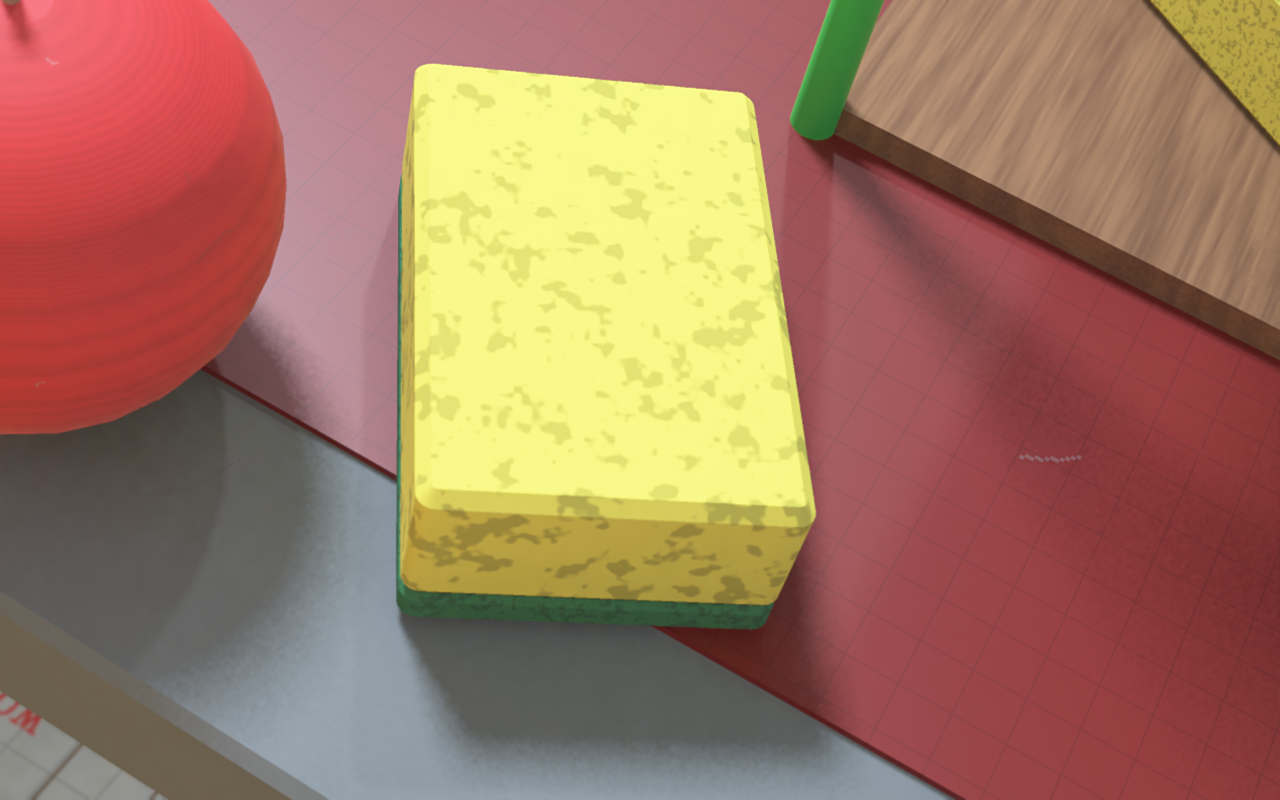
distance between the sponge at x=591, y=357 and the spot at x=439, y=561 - 3.6 cm
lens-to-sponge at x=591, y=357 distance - 27.1 cm
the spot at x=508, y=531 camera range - 25.9 cm
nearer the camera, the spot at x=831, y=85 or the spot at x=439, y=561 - The spot at x=439, y=561
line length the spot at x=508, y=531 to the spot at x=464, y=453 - 1.2 cm
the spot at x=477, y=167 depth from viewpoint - 29.0 cm
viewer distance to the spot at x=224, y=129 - 25.2 cm
